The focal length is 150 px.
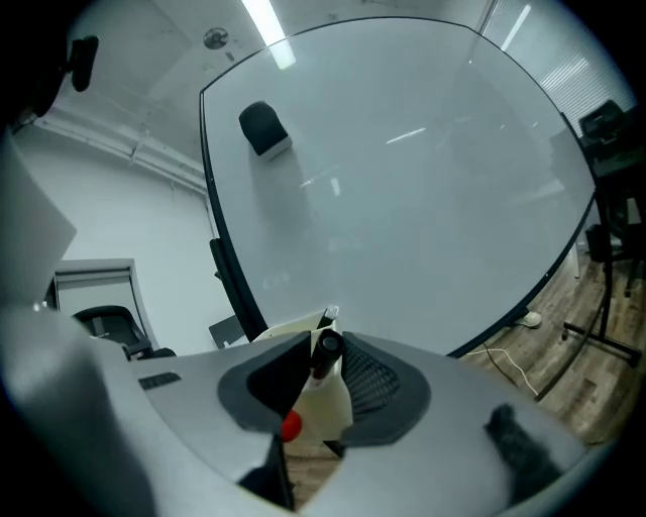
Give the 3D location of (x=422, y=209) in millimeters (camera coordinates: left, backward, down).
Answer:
(-122, -168, -60)

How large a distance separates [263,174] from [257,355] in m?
0.233

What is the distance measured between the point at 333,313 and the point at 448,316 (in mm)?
157

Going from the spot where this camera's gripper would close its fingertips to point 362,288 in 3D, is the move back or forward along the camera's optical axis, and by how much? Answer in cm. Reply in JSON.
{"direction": "forward", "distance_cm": 7.8}

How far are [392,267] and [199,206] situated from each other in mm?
2601

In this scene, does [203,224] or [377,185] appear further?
[203,224]

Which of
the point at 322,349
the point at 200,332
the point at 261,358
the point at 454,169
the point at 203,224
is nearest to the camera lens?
the point at 261,358

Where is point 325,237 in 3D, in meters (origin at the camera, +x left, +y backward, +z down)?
(0.000, -0.191, -0.025)

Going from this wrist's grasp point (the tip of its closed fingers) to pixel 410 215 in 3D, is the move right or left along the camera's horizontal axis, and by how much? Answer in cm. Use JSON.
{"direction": "right", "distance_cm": 11.2}

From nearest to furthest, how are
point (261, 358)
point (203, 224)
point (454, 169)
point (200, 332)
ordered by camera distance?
1. point (261, 358)
2. point (454, 169)
3. point (200, 332)
4. point (203, 224)

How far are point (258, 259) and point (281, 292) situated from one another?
5.8 centimetres

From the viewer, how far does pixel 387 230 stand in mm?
177

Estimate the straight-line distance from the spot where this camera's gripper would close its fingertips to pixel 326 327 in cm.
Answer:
4.6

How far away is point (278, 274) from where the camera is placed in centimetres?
20.5

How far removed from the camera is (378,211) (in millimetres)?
179

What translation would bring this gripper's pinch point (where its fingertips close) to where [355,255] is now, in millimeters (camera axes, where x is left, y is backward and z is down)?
(-44, -78, -54)

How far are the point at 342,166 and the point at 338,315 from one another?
7.77 inches

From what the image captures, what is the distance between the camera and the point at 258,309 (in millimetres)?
213

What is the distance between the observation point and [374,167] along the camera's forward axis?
17.7cm

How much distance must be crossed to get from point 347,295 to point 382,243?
7.7 cm

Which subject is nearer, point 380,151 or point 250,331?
point 380,151

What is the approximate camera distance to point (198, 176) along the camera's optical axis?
63.32 inches

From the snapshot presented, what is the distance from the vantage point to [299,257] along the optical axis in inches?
7.82

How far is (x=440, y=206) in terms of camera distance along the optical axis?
0.163 metres

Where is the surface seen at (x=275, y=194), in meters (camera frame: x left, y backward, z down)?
(0.072, -0.203, -0.090)

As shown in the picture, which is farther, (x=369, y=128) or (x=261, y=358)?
(x=369, y=128)

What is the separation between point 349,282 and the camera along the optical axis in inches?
7.36
